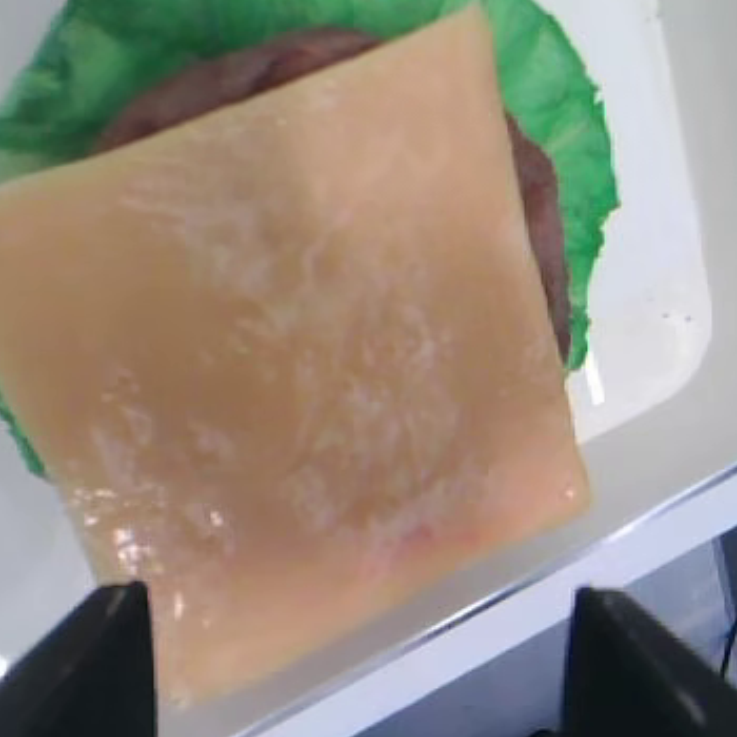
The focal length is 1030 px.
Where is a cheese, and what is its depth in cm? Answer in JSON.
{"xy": [257, 325], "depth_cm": 15.1}
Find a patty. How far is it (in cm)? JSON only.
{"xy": [215, 83], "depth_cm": 14.8}
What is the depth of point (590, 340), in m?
0.24
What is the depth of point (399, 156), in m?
0.15
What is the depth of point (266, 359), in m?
0.15
